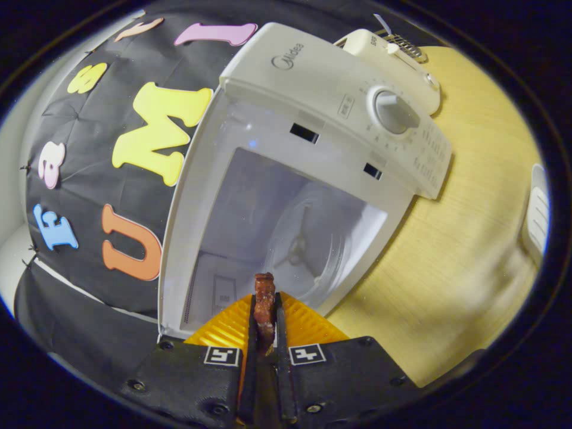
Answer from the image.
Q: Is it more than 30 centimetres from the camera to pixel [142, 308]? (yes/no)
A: yes
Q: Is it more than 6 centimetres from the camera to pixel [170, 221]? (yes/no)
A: yes
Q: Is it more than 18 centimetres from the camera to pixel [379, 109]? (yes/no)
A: no
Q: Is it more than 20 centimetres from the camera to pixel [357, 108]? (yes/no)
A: no
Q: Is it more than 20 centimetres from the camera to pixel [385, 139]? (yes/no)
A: no
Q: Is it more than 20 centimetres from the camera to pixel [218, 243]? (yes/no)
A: yes
